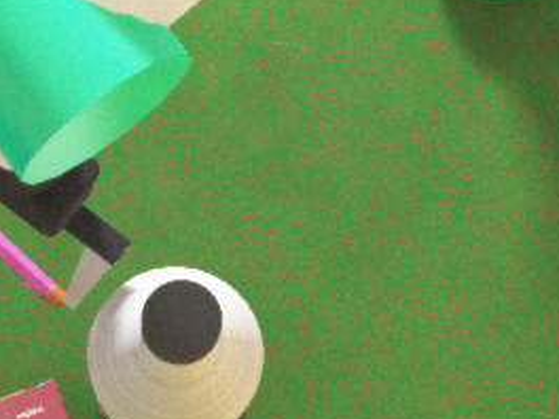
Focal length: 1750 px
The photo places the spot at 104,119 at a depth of 58.5 centimetres.
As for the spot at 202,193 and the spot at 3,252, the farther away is the spot at 202,193.
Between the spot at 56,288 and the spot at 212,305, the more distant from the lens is the spot at 56,288.
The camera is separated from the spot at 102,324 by 73.7 centimetres.
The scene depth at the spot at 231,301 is 74.0 centimetres.
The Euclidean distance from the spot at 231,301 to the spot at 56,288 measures 13.3 centimetres.
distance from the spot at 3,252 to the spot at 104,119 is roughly 25.9 centimetres
